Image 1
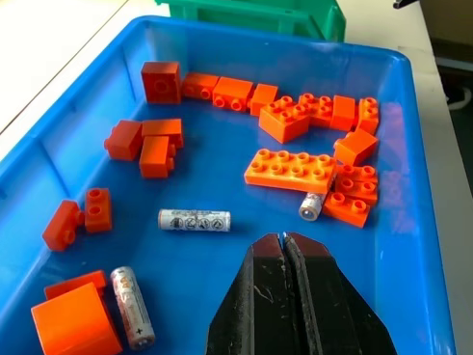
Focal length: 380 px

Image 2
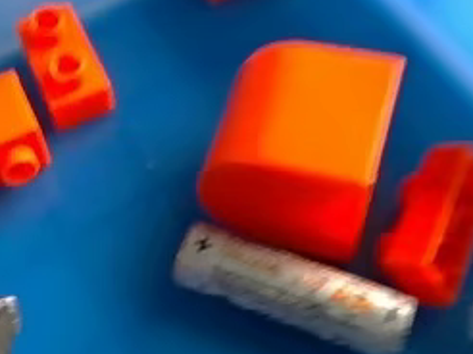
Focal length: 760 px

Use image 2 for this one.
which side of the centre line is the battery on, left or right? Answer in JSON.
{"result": "right"}
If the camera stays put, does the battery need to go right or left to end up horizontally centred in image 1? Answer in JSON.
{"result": "right"}
